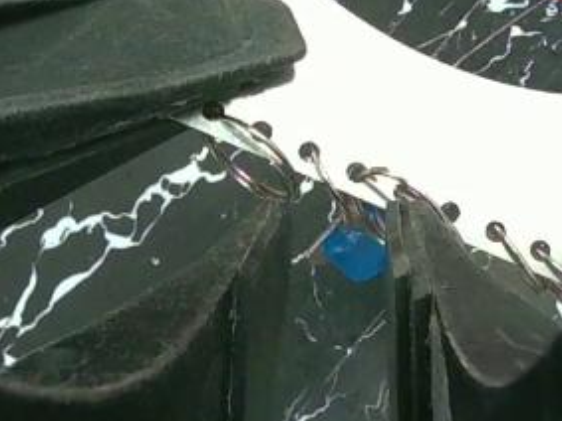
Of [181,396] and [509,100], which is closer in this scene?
[181,396]

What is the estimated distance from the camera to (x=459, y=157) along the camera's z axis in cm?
15.3

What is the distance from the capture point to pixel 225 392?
0.09 metres

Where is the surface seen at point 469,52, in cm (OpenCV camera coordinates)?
(9.2, -7.7, 36.9)

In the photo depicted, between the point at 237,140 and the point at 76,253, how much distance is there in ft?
0.90

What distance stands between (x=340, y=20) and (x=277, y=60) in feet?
0.06

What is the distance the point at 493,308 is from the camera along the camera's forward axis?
8.9cm

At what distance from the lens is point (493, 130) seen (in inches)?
6.03

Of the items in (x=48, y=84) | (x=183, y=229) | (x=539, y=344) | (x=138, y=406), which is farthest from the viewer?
(x=183, y=229)

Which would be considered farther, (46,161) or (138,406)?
(46,161)

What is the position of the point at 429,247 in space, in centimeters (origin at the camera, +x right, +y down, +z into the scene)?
(2.2, 0.5, 11.3)

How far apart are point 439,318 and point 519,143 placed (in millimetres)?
77

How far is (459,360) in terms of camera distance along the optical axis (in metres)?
0.07

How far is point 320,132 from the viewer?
15.1 centimetres

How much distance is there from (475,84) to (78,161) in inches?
3.13

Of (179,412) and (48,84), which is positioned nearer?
(179,412)

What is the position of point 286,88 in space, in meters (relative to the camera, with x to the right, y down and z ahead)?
(0.001, -0.024, 0.151)

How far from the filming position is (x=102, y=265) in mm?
401

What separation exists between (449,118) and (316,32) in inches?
1.24

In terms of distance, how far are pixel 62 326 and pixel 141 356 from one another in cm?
33.5

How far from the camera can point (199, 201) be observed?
0.39 meters

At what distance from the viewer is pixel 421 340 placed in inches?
3.42

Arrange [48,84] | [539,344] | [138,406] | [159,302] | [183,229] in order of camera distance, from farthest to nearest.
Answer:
[183,229] > [48,84] > [159,302] > [539,344] > [138,406]
